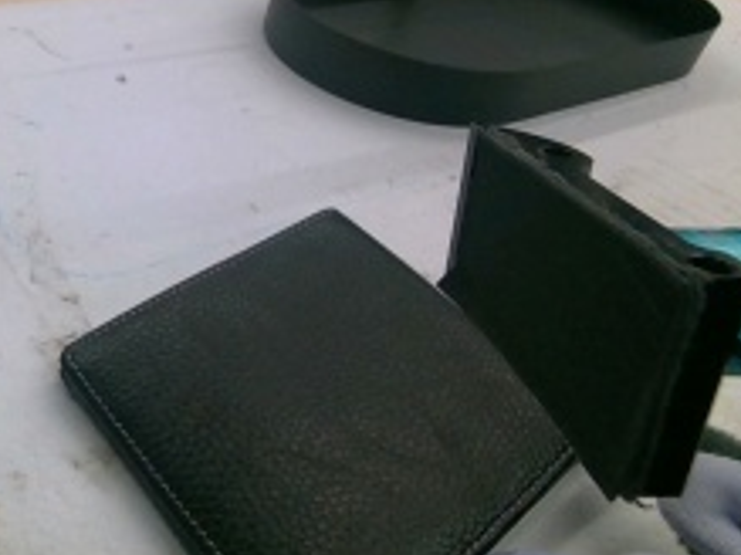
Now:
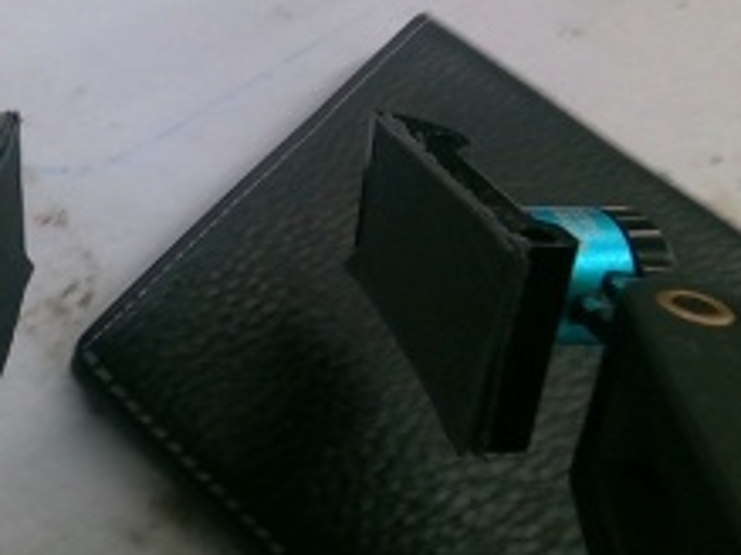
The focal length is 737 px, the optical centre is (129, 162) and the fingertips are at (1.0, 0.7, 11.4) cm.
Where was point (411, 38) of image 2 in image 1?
[320, 218]
